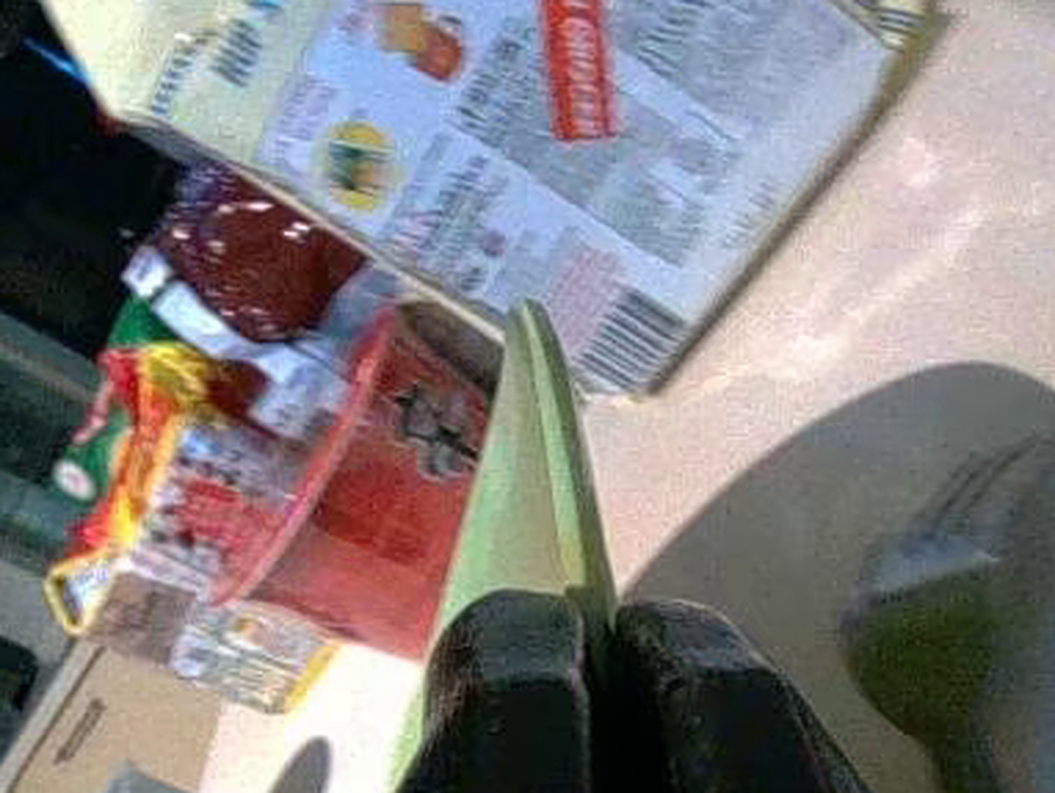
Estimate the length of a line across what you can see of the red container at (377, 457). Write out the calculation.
Real size ≈ 10.7 cm
Endpoints: (319, 623), (419, 339)
Size in pixels = √((419 − 319)² + (623 − 339)²) = 301 px
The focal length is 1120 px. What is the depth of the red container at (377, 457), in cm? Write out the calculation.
Depth = focal length × real size ÷ size in pixels = 1120 × 10.7 ÷ 301 = 39.8 cm
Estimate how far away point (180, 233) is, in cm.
44.3
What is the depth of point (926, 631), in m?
0.19
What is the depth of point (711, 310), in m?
0.35
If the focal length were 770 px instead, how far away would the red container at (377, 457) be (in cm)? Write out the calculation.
Depth = focal length × real size ÷ size in pixels = 770 × 10.7 ÷ 301 = 27.4 cm
